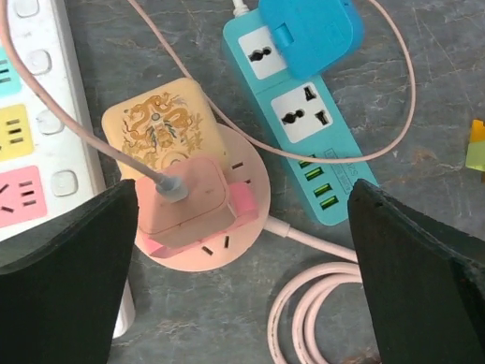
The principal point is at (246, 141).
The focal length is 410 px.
1. how far away is the blue adapter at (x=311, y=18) from the gripper's fingertips in x, y and z? use inches and camera axes x right, y down, z forward, measuring from the fingertips.
(1.6, -3.7, 3.9)
2. Output the position of the teal power strip relative to the camera: x, y, z in inches, axes x right, y down, z forward.
(1.6, -0.3, 10.9)
